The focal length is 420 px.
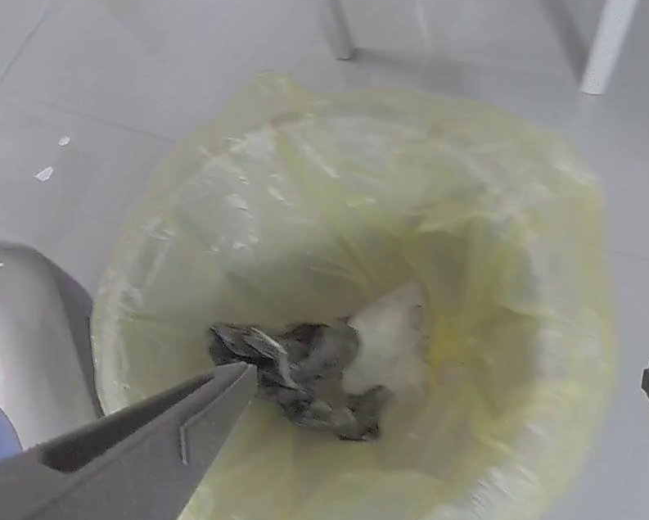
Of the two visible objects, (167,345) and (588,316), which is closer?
(588,316)

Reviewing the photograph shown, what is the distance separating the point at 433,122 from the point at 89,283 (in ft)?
1.762

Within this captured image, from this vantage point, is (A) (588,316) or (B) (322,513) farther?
(B) (322,513)

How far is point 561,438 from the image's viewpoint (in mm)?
143

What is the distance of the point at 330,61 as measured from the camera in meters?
0.544

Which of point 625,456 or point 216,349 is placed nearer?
point 216,349

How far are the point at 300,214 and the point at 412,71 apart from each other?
334 mm

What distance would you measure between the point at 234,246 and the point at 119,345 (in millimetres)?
85

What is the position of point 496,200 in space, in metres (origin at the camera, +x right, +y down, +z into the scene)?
(0.075, -0.025, 0.175)

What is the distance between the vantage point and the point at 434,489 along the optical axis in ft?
0.552

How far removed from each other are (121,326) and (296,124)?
0.138m

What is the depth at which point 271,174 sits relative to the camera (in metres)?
0.244

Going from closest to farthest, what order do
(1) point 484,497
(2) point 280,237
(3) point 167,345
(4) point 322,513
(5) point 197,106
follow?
1. (1) point 484,497
2. (4) point 322,513
3. (3) point 167,345
4. (2) point 280,237
5. (5) point 197,106

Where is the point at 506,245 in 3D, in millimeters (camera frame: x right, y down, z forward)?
(79, -4, 177)

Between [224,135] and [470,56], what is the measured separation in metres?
0.385

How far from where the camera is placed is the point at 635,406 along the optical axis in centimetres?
31.9

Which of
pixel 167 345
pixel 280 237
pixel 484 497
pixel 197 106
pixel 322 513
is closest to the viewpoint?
pixel 484 497

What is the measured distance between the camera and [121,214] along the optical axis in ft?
1.928

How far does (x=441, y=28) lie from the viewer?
0.501m

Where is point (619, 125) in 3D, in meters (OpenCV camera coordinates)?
(0.327, -0.141, 0.381)

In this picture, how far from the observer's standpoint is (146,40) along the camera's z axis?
0.701 metres

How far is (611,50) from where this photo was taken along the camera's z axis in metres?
0.331

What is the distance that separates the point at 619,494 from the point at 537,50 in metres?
0.505
